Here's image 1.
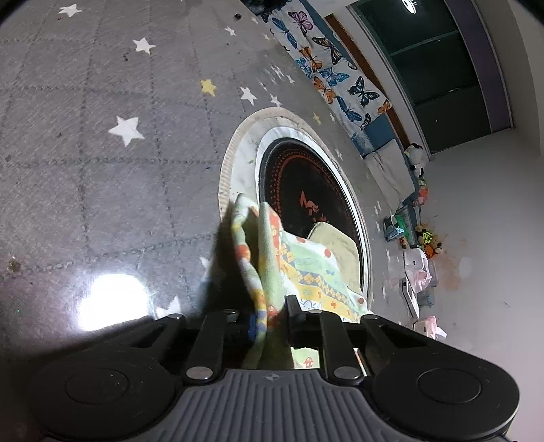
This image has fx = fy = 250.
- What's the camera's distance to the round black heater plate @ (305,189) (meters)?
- That's 0.300m.
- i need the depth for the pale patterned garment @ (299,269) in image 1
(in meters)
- The camera is 0.199m from the pale patterned garment @ (299,269) in image 1.
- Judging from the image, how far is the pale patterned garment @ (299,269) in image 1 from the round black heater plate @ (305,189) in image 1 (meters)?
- Estimated: 0.132m.
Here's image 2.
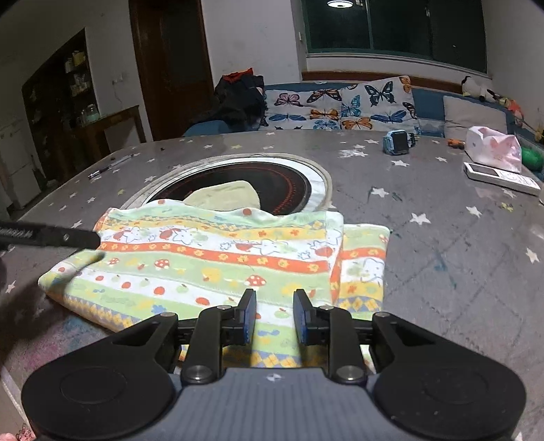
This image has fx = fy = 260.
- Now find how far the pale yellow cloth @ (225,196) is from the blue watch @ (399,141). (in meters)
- The distance is about 0.315m.
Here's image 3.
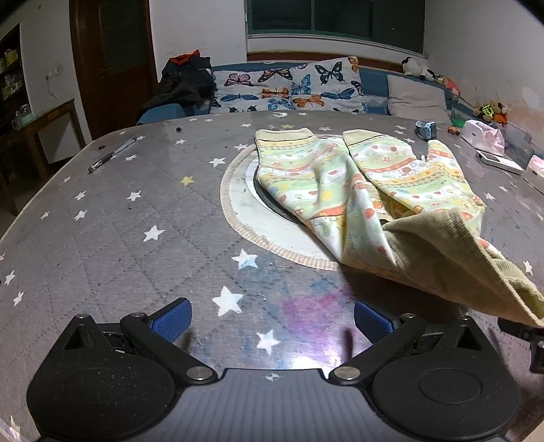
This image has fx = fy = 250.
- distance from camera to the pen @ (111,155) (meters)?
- 0.414m from the camera.
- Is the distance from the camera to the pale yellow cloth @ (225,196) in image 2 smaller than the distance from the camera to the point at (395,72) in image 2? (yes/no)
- Yes
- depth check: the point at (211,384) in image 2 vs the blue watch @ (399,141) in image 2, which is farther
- The blue watch @ (399,141) in image 2.
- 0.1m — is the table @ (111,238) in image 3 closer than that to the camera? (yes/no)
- No
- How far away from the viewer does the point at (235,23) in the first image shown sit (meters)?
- 0.288m or so.
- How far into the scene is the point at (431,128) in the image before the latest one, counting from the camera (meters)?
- The point at (431,128) in the image before the latest one sits about 1.638m away.
